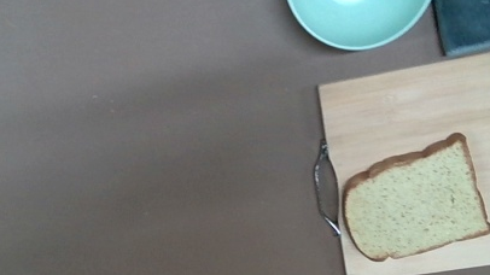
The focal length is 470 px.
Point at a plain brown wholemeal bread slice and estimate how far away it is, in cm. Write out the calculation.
Pixel: (415, 203)
Edges: (345, 220), (476, 182)
Apparent size = sqrt((476 - 345)^2 + (220 - 182)^2) = 136 px
Actual size ≈ 14.4 cm
Distance from the camera = focal length * actual size / apparent size = 470 * 14.4 / 136 = 49.8 cm
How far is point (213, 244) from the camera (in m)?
0.55
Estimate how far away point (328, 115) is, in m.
0.49
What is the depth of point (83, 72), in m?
0.51
